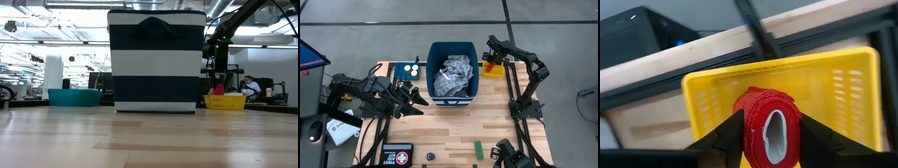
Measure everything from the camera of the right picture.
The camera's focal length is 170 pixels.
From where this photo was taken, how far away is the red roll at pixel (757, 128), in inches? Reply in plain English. The red roll at pixel (757, 128) lies at roughly 3.4 inches from the camera.
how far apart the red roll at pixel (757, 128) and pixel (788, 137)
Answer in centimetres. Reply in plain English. The distance of the red roll at pixel (757, 128) from pixel (788, 137) is about 1.7 centimetres.
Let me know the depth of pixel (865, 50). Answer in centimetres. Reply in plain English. Pixel (865, 50) is at a depth of 12.4 centimetres.
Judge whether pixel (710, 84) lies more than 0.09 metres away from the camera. yes
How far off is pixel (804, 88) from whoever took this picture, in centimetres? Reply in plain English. The range from the camera to pixel (804, 88) is 18.0 centimetres.
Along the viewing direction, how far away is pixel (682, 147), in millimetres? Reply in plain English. Pixel (682, 147) sits 205 millimetres from the camera.
